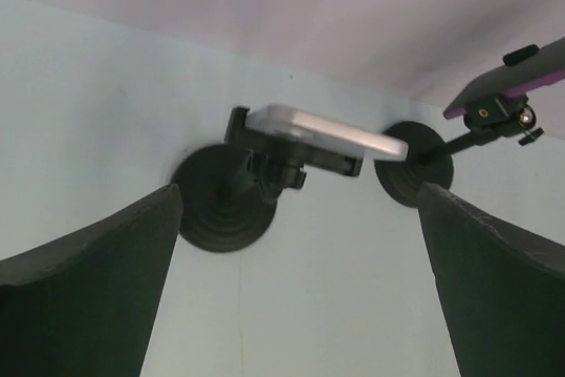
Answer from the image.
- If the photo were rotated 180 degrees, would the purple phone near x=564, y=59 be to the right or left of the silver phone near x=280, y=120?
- Left.
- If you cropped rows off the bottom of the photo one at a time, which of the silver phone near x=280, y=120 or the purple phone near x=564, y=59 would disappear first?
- The silver phone.
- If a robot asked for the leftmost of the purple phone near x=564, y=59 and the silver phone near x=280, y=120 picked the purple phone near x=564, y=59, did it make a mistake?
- Yes.
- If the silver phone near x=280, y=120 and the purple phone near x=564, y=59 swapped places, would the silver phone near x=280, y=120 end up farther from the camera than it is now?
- Yes.
